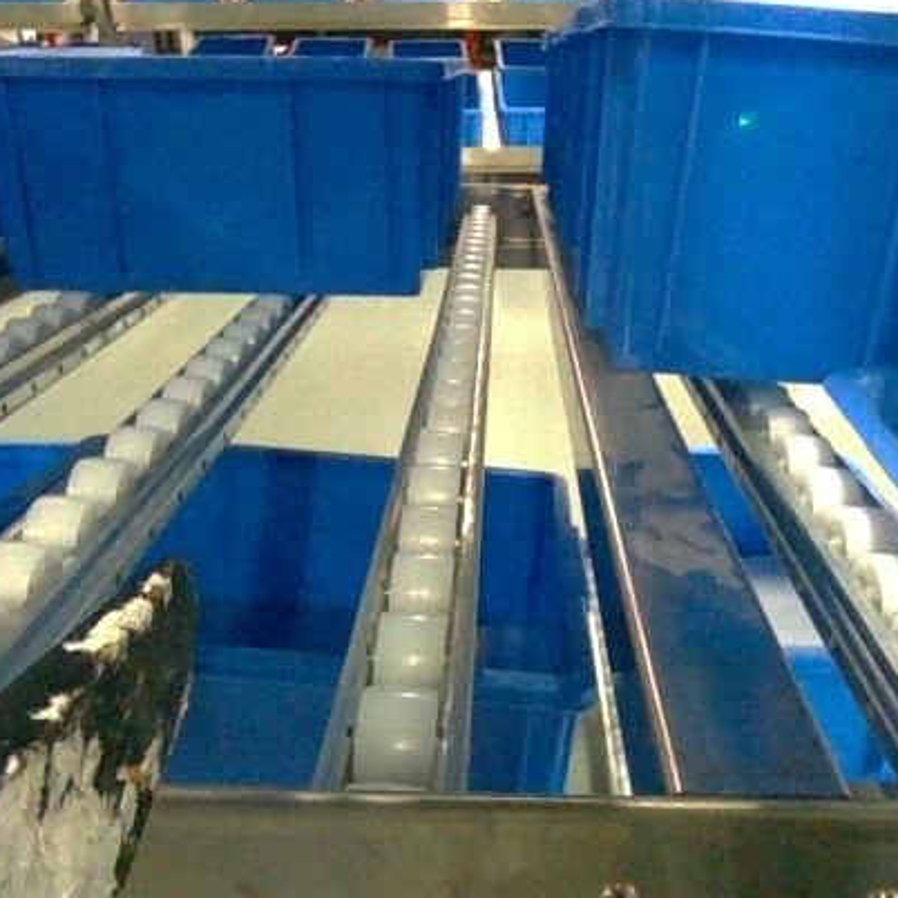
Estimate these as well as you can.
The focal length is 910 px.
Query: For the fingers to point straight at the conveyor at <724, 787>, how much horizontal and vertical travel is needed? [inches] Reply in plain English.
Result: 2 inches right and 5 inches down in the gripper's frame.
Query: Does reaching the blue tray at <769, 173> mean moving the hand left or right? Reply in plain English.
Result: Right, as far as I can tell.
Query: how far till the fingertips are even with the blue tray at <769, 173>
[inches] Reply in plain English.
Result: 13 inches forward.
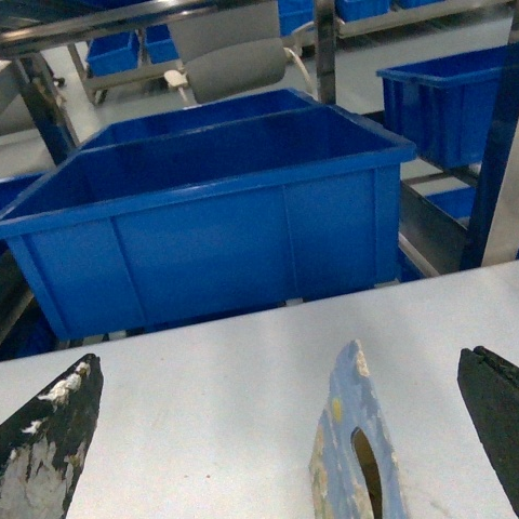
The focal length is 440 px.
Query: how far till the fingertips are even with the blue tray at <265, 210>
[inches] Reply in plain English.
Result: 14 inches forward.
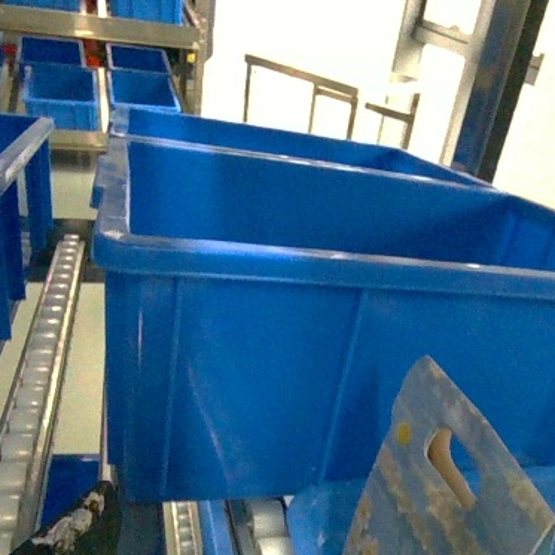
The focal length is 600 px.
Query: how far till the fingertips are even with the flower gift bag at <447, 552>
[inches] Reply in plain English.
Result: 4 inches forward.
